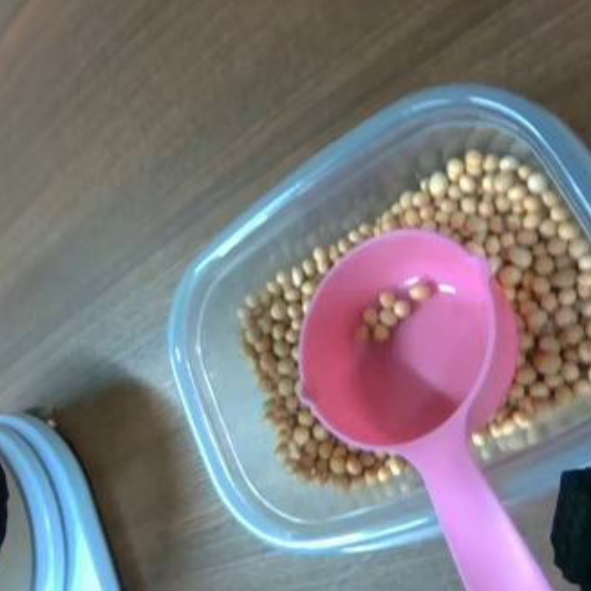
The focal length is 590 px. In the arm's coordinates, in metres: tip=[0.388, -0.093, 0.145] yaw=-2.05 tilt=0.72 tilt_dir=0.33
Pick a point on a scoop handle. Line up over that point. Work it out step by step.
Scoop handle: at (503, 577)
Where the gripper would land: (450, 414)
Offset right in the picture ≈ 0.017 m
Offset up in the picture ≈ -0.037 m
Picture right, in the arm's axes = (cos(yaw), sin(yaw)) = (cos(-2.05), sin(-2.05)) = (-0.461, -0.887)
Picture up, in the arm's axes = (-sin(yaw), cos(yaw)) = (0.887, -0.461)
Move = offset right * picture right + offset up * picture up = 0.017 * (-0.461, -0.887) + (-0.037) * (0.887, -0.461) = (-0.041, 0.002) m
Target = tip + move = (0.388, -0.093) + (-0.041, 0.002) = (0.347, -0.091) m
Length of the move = sqrt((-0.041)^2 + 0.002^2) = 0.041 m
Lined up to begin with (within 0.02 m)? 0.041 >= 0.02, so no
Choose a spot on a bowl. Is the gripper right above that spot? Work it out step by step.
Bowl: at (306, 517)
Where the gripper would land: (450, 414)
Offset right in the picture ≈ -0.054 m
Offset up in the picture ≈ -0.043 m
Picture right, in the arm's axes = (cos(yaw), sin(yaw)) = (cos(-2.05), sin(-2.05)) = (-0.461, -0.887)
Picture up, in the arm's axes = (-sin(yaw), cos(yaw)) = (0.887, -0.461)
Move = offset right * picture right + offset up * picture up = -0.054 * (-0.461, -0.887) + (-0.043) * (0.887, -0.461) = (-0.013, 0.068) m
Target = tip + move = (0.388, -0.093) + (-0.013, 0.068) = (0.375, -0.025) m
Length of the move = sqrt((-0.013)^2 + 0.068^2) = 0.069 m
Lined up (within 0.02 m)? 0.069 >= 0.02, so no
